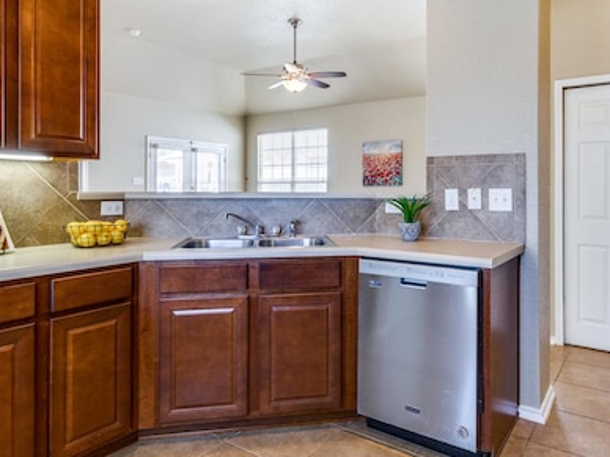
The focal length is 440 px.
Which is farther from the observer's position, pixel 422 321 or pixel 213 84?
pixel 213 84

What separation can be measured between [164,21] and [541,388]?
472cm

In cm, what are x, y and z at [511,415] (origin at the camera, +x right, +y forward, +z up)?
(105, 221, -93)

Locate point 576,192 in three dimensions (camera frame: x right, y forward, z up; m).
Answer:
(2.05, 3.11, 0.27)

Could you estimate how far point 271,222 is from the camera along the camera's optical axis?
2.84 meters

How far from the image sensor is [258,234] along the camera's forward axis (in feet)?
9.10

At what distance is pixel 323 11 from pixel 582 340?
3.68 m

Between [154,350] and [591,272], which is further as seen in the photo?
[591,272]

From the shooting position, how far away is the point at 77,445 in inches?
81.2

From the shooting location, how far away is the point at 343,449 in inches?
84.4

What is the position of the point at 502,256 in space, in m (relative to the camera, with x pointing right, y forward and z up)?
(0.89, 1.92, -0.12)

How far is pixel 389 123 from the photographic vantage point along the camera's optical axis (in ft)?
21.0

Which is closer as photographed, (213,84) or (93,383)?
(93,383)

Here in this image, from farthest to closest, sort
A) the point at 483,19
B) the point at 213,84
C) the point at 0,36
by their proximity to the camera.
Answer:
the point at 213,84 > the point at 483,19 > the point at 0,36

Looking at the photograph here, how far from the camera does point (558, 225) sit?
126 inches

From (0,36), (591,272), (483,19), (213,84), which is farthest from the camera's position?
(213,84)

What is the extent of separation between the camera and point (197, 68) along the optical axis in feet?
20.5

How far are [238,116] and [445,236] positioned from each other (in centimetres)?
602

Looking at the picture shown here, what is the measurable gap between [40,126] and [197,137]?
5.20m

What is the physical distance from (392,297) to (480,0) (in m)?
1.68

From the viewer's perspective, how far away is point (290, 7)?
4.08 m

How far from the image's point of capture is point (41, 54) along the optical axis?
2037 millimetres

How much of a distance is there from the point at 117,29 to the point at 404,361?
470 cm
